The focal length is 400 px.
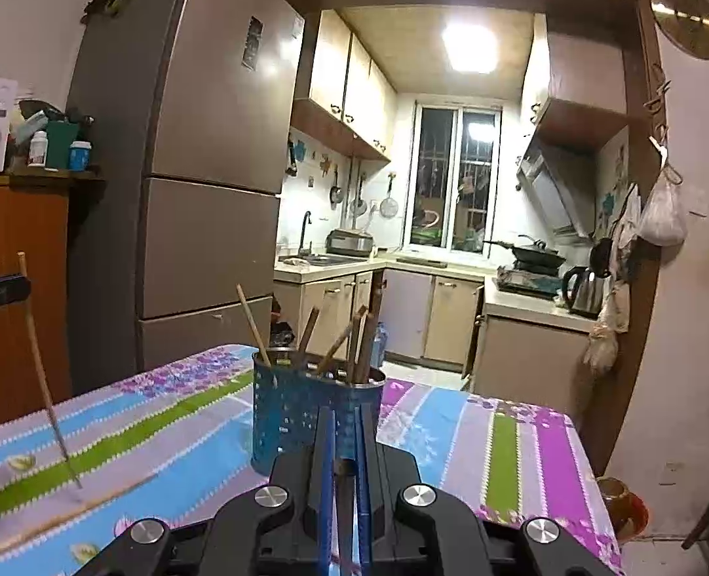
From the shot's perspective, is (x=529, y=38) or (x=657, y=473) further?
(x=529, y=38)

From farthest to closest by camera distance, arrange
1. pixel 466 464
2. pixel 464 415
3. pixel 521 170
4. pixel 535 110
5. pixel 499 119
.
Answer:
pixel 499 119, pixel 521 170, pixel 535 110, pixel 464 415, pixel 466 464

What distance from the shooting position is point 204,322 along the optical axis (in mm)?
1079

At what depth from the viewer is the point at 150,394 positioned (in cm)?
58.5

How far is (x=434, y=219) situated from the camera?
11.613ft

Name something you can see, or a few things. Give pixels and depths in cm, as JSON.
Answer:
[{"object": "blue utensil holder", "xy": [303, 415], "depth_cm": 40.6}]

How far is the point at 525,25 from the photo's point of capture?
1804mm

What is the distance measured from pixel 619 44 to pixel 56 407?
213.8 cm

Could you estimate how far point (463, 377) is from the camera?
293.7 centimetres

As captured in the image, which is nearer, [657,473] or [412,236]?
[657,473]

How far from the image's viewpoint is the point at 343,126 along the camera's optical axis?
2.394 meters

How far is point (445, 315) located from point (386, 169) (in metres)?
1.408

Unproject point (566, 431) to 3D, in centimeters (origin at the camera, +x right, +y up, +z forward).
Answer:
(37.3, -24.5, 60.5)

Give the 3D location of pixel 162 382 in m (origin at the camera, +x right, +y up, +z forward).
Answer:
(-0.342, -0.165, 0.648)

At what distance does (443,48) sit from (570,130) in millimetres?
1171

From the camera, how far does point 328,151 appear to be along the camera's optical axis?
3.100 metres

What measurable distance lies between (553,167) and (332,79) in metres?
1.299

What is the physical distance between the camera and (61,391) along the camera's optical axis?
88.6cm
